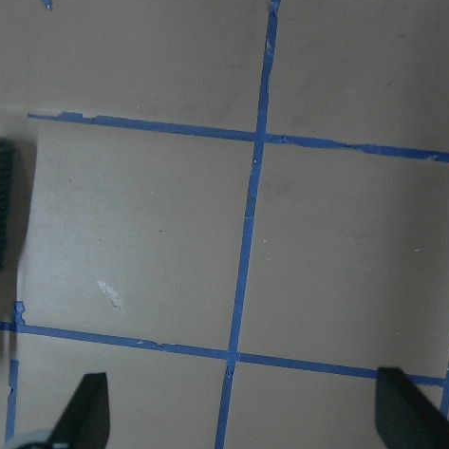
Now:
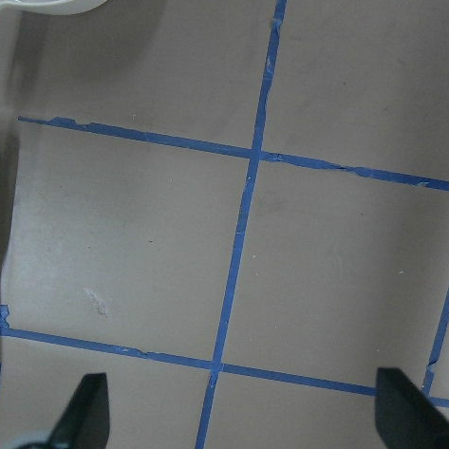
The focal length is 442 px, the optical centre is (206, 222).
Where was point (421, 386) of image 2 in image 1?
[446, 370]
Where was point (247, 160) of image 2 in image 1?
[252, 144]
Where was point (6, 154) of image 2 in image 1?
[17, 151]
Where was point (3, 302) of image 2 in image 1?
[19, 298]
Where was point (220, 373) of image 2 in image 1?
[237, 363]
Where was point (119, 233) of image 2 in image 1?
[128, 223]
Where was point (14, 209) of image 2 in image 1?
[26, 205]
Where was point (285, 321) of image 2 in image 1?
[300, 306]
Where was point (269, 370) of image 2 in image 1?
[286, 358]
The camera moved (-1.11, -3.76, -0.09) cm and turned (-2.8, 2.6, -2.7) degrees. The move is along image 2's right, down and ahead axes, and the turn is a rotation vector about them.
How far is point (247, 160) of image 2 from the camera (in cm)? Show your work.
Match in image 1: (252, 144)
Lens distortion: small
Without the rotation = (252, 144) rotated by (2.8, -2.6, 2.7) degrees = (236, 124)
Parallax in y = 124 - 160 = -36 px
Pixels from centre = 124 - 222 = -98 px
Depth = (focal length * move down - pixels from centre * move ahead) / parallax = (442 * (-3.76) - (-98) * (-0.09)) / (-36) = (-1661.92 - 8.82) / (-36) = -1670.74 / (-36) = 46.4 cm
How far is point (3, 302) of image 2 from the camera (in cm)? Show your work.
Match in image 1: (19, 298)
Lens distortion: small
Without the rotation = (19, 298) rotated by (2.8, -2.6, 2.7) degrees = (-7, 268)
Parallax in y = 268 - 302 = -34 px
Pixels from centre = 268 - 222 = 46 px
Depth = (focal length * move down - pixels from centre * move ahead) / parallax = (442 * (-3.76) - 46 * (-0.09)) / (-34) = (-1661.92 - (-4.14)) / (-34) = -1657.78 / (-34) = 48.8 cm
